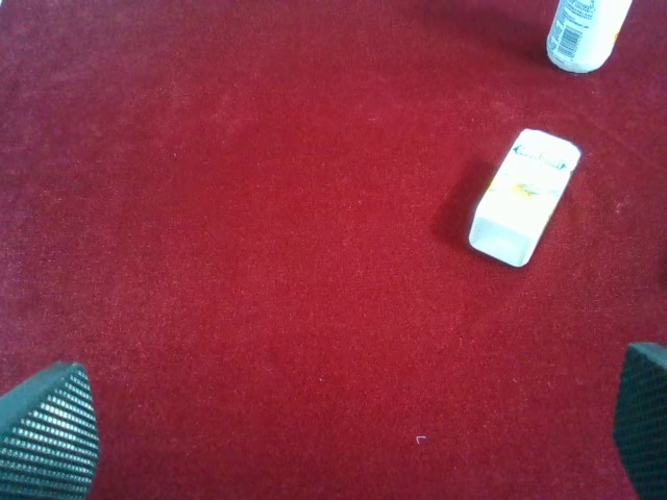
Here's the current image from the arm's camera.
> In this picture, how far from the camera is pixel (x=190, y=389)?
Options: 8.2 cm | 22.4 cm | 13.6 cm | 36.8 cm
36.8 cm
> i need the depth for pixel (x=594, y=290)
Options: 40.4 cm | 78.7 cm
40.4 cm
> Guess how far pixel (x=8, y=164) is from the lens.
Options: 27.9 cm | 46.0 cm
46.0 cm
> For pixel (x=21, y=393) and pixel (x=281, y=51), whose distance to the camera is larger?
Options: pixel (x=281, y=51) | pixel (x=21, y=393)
pixel (x=281, y=51)
